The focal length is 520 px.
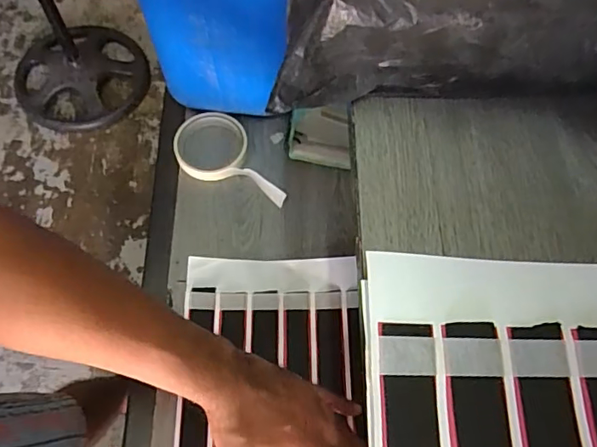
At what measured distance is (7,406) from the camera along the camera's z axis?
642mm

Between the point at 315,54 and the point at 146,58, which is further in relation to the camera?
the point at 146,58

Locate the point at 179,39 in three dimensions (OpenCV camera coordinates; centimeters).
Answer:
(-13.1, -20.2, 57.3)

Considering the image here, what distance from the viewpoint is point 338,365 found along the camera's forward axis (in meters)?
0.570

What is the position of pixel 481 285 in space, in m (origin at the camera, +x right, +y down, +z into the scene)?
(0.098, 0.033, 0.278)

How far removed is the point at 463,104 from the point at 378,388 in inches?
8.03

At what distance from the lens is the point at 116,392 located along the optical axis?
3.324 feet

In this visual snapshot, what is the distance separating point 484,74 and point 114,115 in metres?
1.484

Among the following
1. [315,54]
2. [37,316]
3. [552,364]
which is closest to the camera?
[552,364]

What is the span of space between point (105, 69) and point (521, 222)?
5.623 feet

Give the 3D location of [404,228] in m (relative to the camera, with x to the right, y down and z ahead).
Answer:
(0.063, 0.003, 0.309)

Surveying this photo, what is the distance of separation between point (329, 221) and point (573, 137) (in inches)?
12.97

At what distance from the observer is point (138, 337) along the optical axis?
384 mm

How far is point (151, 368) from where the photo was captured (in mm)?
403

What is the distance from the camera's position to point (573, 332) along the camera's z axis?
0.890 ft

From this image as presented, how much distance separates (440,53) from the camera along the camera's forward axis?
311 mm

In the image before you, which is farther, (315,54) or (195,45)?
(195,45)

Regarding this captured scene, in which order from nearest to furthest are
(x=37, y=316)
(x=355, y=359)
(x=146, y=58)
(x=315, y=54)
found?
(x=315, y=54)
(x=37, y=316)
(x=355, y=359)
(x=146, y=58)

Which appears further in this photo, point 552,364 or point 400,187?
point 400,187

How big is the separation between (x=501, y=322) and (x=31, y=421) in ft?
1.991

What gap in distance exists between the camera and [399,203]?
1.033 ft

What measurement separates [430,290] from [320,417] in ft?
0.802

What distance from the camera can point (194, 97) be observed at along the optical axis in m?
0.656
